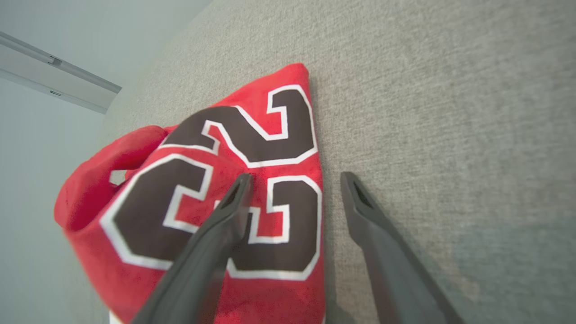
Of point (334, 238) and point (254, 18), the camera is closer to point (334, 238).
Comparing how far point (244, 138) and point (218, 264) are from the camera, the nearer is point (218, 264).
From the camera's viewpoint, the farther of point (184, 304) and point (343, 18) is point (343, 18).
